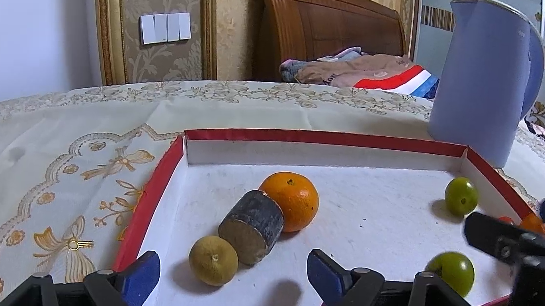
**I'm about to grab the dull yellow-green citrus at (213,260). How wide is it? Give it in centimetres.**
~2.8 centimetres

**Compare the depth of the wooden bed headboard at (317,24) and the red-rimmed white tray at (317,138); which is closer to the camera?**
the red-rimmed white tray

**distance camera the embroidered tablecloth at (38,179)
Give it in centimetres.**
~25.6 centimetres

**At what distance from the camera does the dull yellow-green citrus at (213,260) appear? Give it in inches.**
~6.1 inches

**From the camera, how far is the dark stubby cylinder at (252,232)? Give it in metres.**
~0.162 metres

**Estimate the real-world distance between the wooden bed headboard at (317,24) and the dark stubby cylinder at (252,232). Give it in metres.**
~1.340 metres

